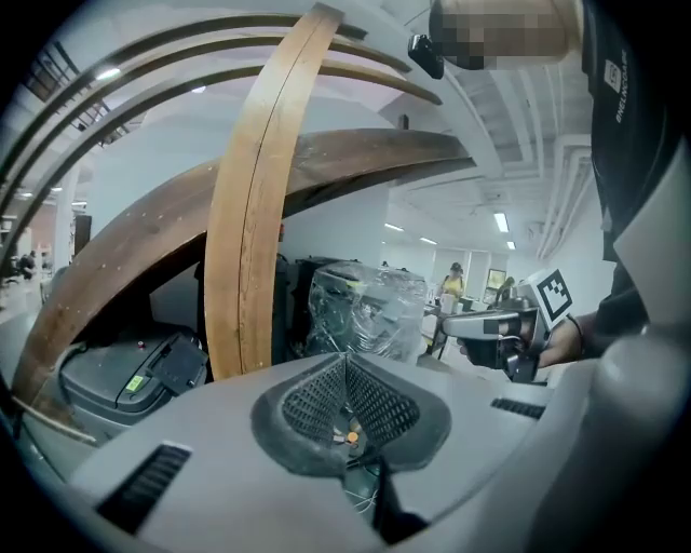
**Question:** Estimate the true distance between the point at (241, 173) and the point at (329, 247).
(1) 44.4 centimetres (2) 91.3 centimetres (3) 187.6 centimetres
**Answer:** 3

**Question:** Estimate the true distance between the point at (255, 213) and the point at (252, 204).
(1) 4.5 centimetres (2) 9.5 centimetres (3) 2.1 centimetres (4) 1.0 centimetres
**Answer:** 3

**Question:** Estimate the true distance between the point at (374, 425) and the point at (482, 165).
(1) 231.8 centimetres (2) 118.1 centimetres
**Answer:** 1

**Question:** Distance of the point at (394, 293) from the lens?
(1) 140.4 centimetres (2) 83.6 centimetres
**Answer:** 2

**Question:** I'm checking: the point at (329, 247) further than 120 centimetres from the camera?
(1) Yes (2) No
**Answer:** 1

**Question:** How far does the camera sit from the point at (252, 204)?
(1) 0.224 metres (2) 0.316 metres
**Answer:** 2

